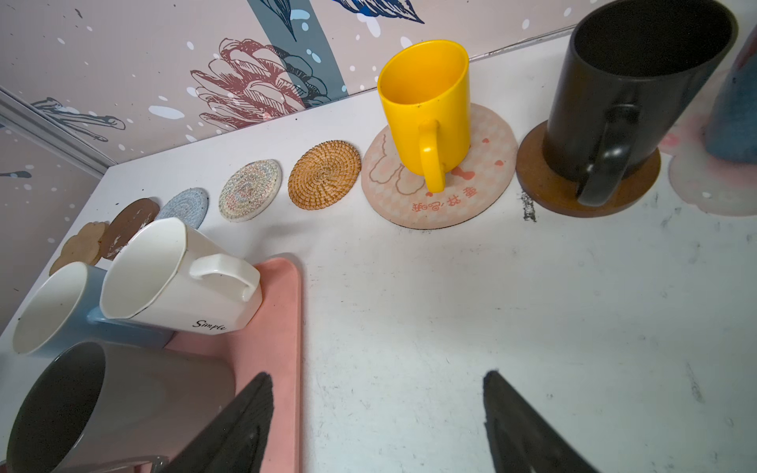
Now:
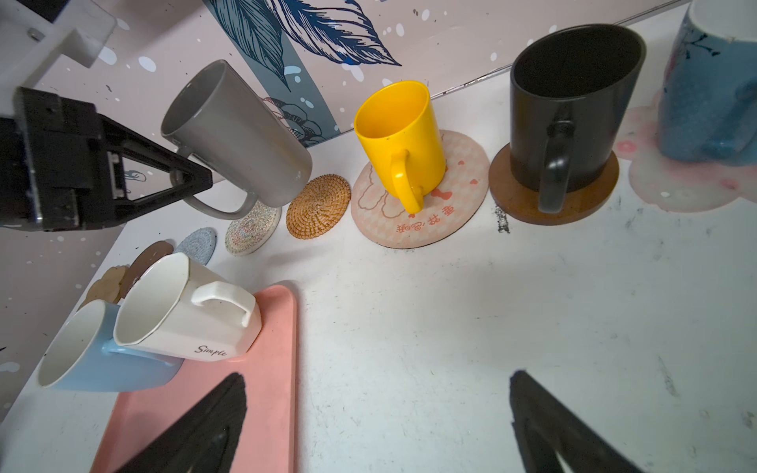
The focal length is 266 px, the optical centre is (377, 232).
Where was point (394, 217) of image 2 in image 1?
[409, 194]
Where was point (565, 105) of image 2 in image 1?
[635, 86]
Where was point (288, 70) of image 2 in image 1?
[294, 14]
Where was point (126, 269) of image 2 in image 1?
[106, 226]
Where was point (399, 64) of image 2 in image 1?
[421, 21]
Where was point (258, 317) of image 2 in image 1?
[259, 290]
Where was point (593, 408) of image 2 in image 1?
[616, 408]
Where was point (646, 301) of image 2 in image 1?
[678, 305]
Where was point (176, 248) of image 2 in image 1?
[163, 208]
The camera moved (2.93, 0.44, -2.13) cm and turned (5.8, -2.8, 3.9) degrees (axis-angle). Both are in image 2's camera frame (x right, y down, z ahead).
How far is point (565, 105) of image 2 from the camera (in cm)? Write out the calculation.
In image 1: (635, 86)
Lens distortion: small, but non-square pixels can throw off triangulation
Depth by eye ≈ 17.9 cm
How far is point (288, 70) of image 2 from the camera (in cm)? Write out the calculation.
In image 1: (294, 14)
Lens distortion: small, but non-square pixels can throw off triangulation
Depth by eye ≈ 43.2 cm
